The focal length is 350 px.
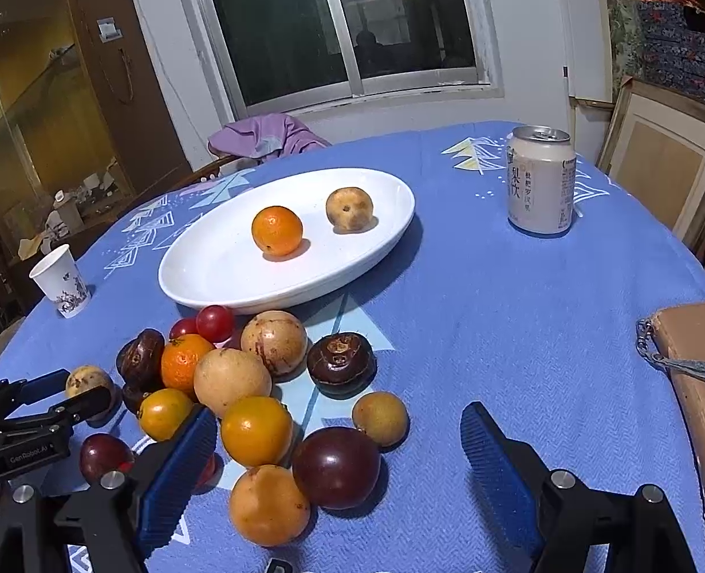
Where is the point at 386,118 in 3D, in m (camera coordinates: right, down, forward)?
(0.138, -0.674, 1.298)

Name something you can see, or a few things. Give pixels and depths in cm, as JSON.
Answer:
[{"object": "yellow-orange fruit", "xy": [270, 505], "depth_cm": 12.5}, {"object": "dark purple fruit", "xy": [337, 468], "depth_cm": 12.9}]

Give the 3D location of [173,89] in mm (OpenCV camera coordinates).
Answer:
(-768, -881, 1228)

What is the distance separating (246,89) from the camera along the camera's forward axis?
4.534 ft

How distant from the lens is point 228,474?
16.9cm

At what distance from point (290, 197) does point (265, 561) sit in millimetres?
387

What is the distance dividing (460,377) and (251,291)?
18.5cm

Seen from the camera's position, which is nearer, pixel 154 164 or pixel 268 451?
pixel 268 451

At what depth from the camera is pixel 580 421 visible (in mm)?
148

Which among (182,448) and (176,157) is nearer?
(182,448)

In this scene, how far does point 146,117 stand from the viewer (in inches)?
45.13

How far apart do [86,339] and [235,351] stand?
0.263 metres

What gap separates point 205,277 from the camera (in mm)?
333

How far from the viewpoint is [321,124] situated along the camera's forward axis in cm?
134.9

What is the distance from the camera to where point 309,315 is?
0.870 feet

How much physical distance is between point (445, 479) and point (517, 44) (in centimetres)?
147.1

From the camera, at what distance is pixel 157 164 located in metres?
1.238

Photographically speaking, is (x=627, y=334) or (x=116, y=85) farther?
(x=116, y=85)
